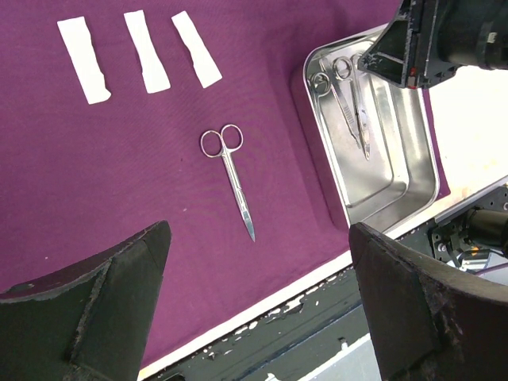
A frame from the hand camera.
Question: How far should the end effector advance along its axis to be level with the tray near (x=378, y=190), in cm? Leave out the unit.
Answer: 20.3

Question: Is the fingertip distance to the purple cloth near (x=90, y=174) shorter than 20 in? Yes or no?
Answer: Yes

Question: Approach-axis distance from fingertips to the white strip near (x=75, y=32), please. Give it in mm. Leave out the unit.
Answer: 199

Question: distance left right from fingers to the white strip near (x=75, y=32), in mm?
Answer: left: 165

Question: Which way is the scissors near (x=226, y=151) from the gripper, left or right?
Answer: left

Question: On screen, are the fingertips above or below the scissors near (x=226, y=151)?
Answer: Below

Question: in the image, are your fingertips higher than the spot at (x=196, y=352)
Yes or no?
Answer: Yes

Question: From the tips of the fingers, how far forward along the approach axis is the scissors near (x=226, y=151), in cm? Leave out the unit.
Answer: 17.3

